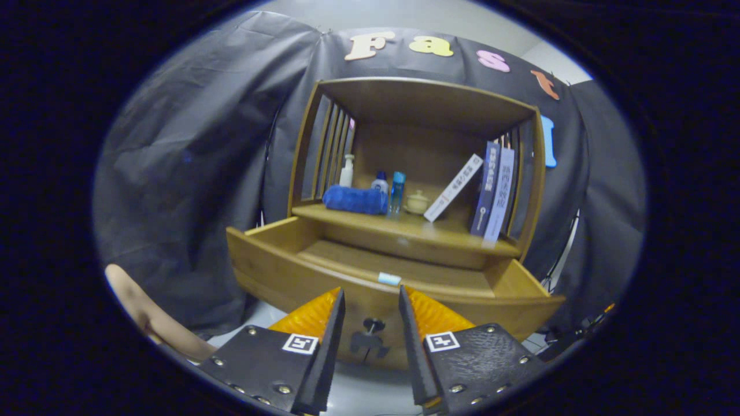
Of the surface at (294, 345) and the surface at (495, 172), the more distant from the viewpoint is the surface at (495, 172).
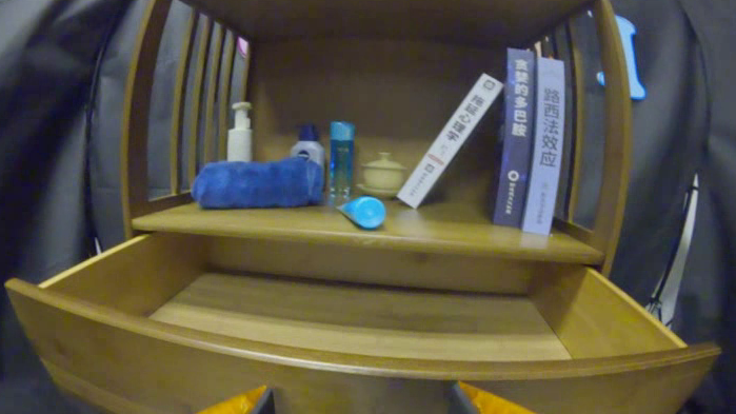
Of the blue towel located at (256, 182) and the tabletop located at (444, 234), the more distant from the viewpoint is the blue towel.
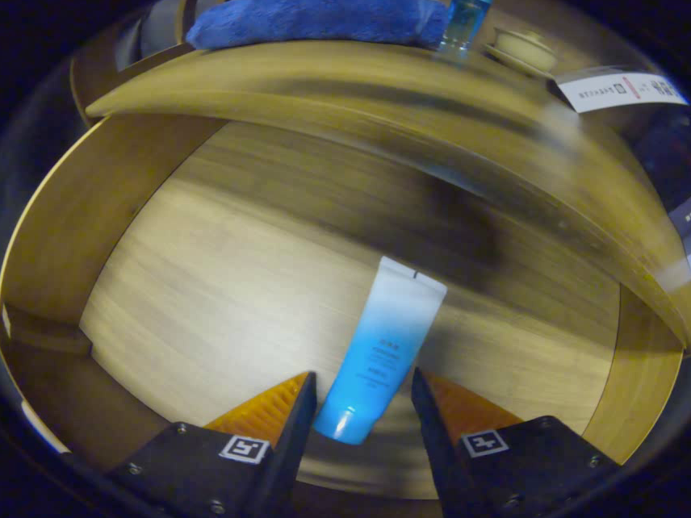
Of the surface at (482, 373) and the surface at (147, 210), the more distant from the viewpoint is the surface at (147, 210).
